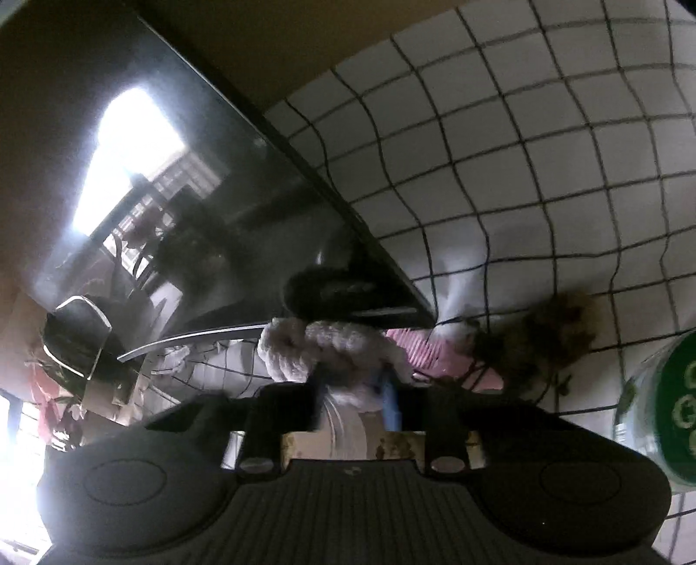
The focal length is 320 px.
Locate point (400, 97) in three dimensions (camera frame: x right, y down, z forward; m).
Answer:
(0.033, -0.133, 0.188)

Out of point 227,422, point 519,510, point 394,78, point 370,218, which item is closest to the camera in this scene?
point 519,510

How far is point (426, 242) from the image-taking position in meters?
0.221

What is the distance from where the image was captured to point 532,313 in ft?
0.555

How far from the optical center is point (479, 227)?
193 millimetres

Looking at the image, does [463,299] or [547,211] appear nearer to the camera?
[547,211]

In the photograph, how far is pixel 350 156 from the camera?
218mm

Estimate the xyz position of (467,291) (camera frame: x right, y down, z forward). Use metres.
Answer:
(0.074, -0.001, 0.199)

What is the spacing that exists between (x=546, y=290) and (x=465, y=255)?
2.31 inches

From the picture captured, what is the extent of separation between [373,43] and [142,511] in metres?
0.238

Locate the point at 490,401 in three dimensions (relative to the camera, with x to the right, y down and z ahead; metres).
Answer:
(0.039, 0.030, 0.081)

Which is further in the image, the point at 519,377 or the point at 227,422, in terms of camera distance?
the point at 519,377

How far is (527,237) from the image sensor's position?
0.564ft

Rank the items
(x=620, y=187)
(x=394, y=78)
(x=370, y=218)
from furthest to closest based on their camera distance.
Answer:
(x=370, y=218) > (x=394, y=78) > (x=620, y=187)

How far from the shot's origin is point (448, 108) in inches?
6.89

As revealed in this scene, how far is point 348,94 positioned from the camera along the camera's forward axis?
199 millimetres

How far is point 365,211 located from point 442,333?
0.104 meters

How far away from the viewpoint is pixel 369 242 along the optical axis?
118 mm

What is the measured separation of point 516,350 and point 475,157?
114mm

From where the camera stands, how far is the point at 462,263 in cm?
20.5

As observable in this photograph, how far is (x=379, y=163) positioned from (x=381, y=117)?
0.035 metres

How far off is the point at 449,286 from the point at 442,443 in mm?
158
